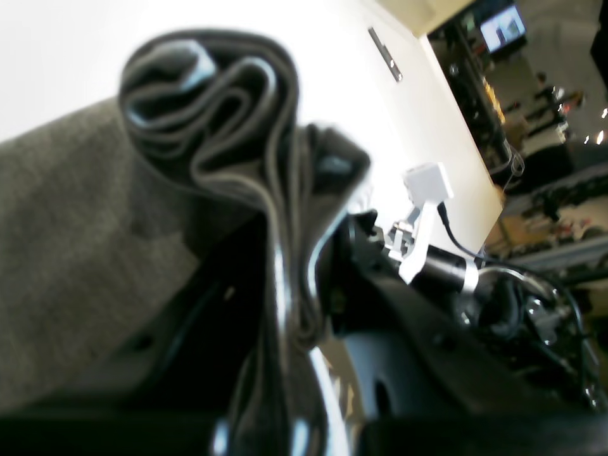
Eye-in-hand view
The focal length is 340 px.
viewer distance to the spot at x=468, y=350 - 0.06 metres
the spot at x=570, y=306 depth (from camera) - 0.25 metres
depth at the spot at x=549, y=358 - 0.25 metres
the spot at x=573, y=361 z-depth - 0.24 metres
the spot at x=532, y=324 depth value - 0.25 metres
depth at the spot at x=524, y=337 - 0.25 metres
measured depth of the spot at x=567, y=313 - 0.25 metres
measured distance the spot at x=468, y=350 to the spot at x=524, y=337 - 0.24 metres
